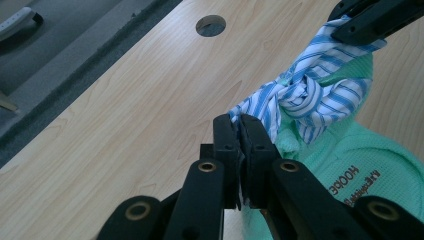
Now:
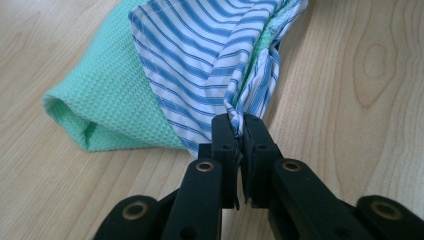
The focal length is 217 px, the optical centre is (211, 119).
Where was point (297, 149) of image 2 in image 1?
out of view
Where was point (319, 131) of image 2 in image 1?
out of view
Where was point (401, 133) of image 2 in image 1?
out of view
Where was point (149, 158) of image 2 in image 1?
out of view
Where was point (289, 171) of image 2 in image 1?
on the gripper
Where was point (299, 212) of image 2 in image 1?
on the gripper
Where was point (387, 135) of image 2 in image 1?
out of view
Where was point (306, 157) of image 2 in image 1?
out of view
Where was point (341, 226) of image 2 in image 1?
on the gripper
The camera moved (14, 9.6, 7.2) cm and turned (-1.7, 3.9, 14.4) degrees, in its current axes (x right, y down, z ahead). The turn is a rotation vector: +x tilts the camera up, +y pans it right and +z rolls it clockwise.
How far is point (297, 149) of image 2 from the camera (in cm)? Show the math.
Same point in image 1: out of view, so can't triangulate
Depth ≈ 11.6 cm
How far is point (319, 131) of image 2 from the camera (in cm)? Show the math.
Same point in image 1: out of view, so can't triangulate
Depth ≈ 11.8 cm
